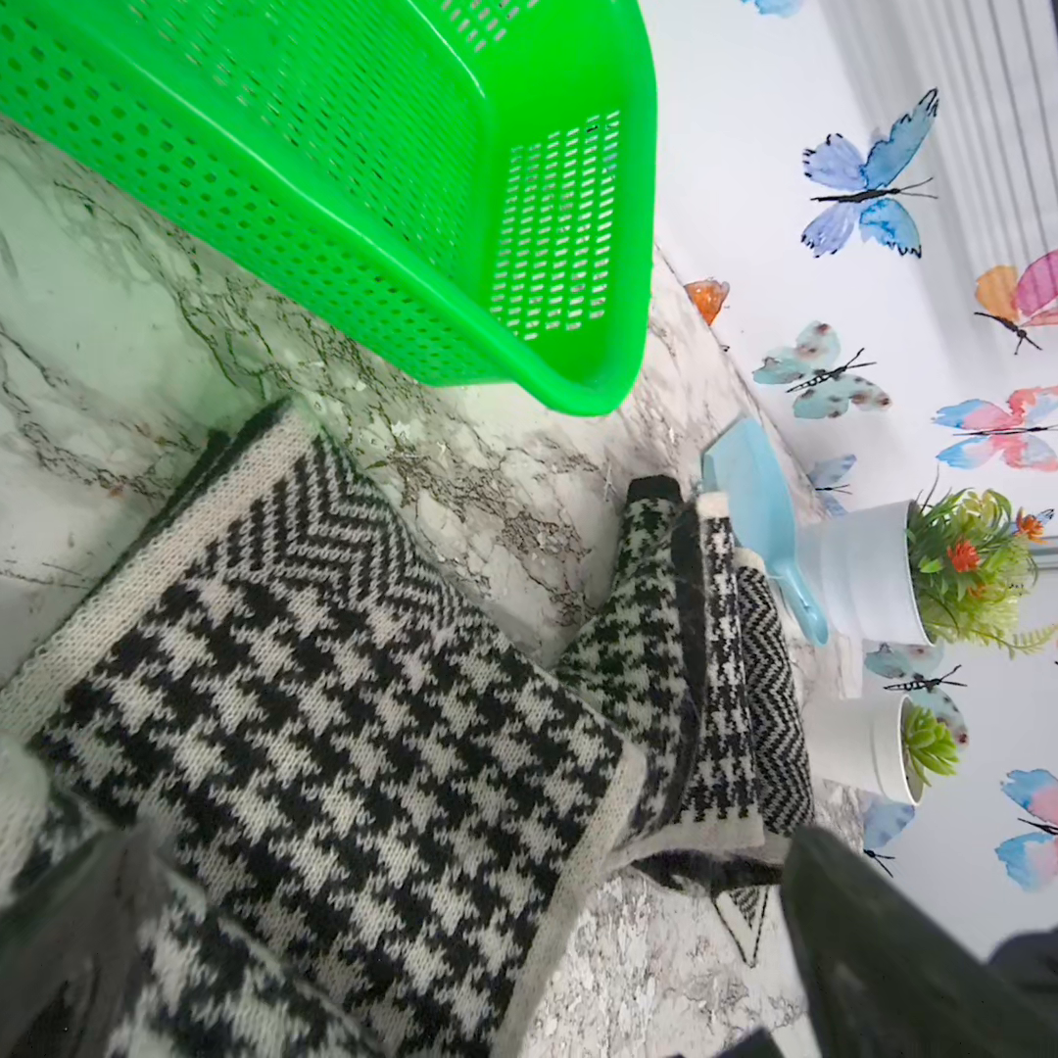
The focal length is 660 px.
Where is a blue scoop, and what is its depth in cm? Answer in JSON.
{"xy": [743, 467], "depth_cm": 61.5}
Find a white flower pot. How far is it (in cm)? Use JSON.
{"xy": [853, 550], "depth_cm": 61.5}
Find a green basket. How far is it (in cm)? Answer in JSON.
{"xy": [357, 72], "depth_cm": 33.4}
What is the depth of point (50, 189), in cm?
22.9
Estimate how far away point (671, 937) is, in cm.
44.3
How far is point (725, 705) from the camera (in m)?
0.412
